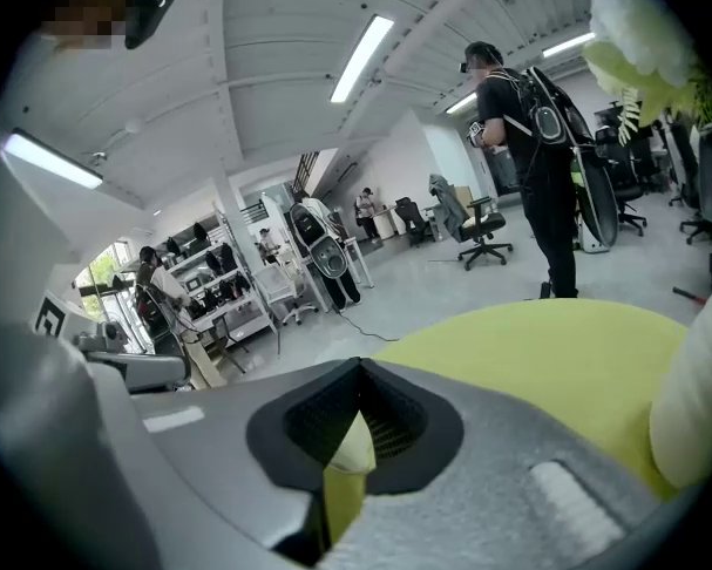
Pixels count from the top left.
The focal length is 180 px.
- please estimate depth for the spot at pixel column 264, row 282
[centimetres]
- Maybe 218.0 cm.
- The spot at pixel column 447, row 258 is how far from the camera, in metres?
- That's 2.264 m.
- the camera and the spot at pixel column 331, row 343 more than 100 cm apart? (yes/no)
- Yes
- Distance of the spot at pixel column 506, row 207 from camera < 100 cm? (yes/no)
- No
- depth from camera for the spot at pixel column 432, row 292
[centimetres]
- 165.7 cm or so.
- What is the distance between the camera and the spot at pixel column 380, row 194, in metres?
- It's about 4.305 m away.
